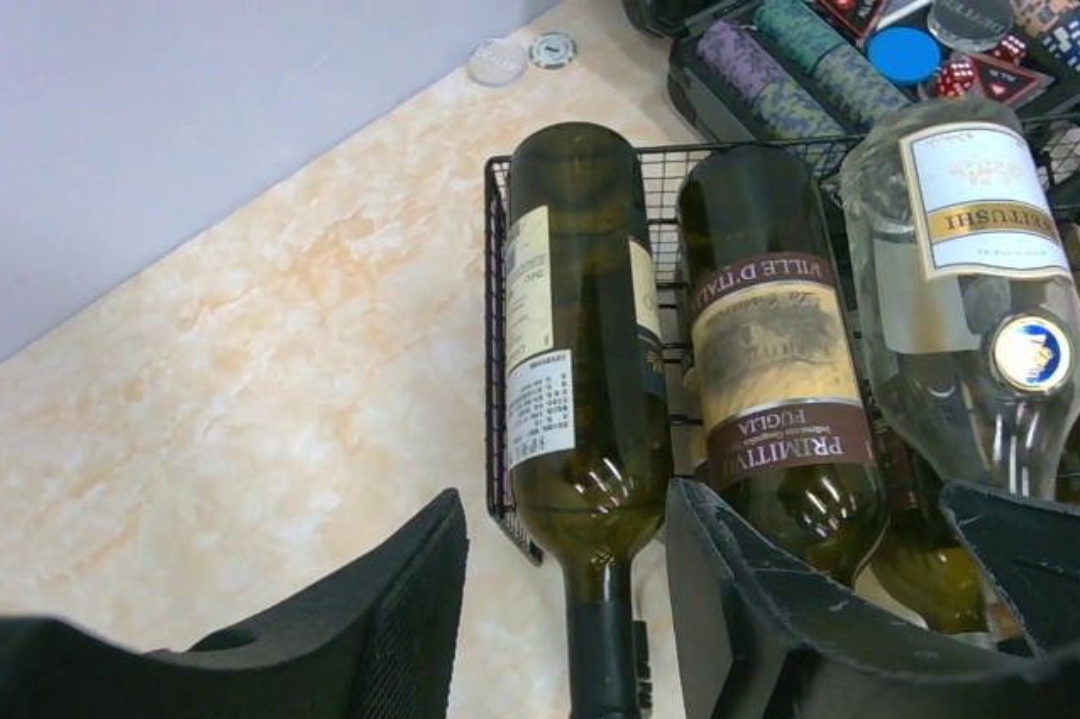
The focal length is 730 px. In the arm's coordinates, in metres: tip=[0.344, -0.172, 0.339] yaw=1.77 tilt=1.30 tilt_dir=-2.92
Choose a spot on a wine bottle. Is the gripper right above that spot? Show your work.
Wine bottle: pixel (793, 472)
Spot straight below the gripper: (611, 621)
Offset right in the image ~ 0.074 m
Offset up in the image ~ 0.053 m
Image right, in the arm's axes = (cos(yaw), sin(yaw)) = (cos(1.77), sin(1.77)) = (-0.198, 0.980)
Image up, in the arm's axes = (-sin(yaw), cos(yaw)) = (-0.980, -0.198)
Move = offset right * image right + offset up * image up = 0.074 * (-0.198, 0.980) + 0.053 * (-0.980, -0.198) = (-0.067, 0.062) m
New position = tip + move = (0.344, -0.172) + (-0.067, 0.062) = (0.277, -0.110) m
Length of the move = sqrt((-0.067)**2 + 0.062**2) = 0.091 m
Lined up (within 0.02 m)? 0.091 >= 0.02, so no
